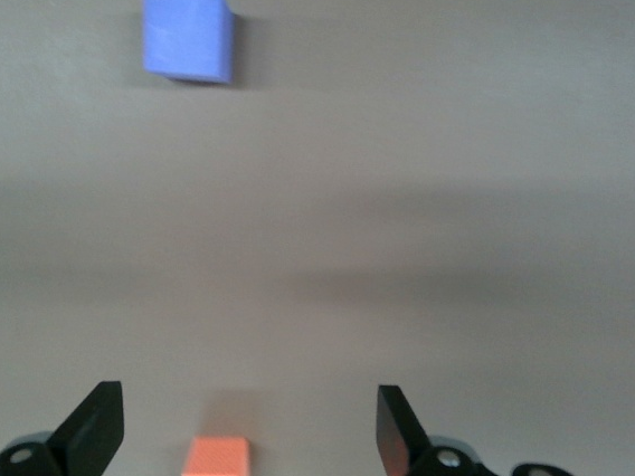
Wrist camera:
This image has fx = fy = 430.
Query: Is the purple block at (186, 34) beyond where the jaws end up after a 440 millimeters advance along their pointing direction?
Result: No.
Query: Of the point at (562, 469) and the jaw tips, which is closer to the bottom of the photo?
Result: The point at (562, 469).
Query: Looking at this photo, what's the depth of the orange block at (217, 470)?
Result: ~459 millimeters.
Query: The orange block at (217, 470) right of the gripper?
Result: No.
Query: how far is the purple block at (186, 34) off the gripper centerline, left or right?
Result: Left 62 millimeters.
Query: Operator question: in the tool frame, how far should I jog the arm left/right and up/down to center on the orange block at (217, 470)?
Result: Left 56 millimeters, down 225 millimeters.
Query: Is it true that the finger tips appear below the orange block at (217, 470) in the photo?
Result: No.
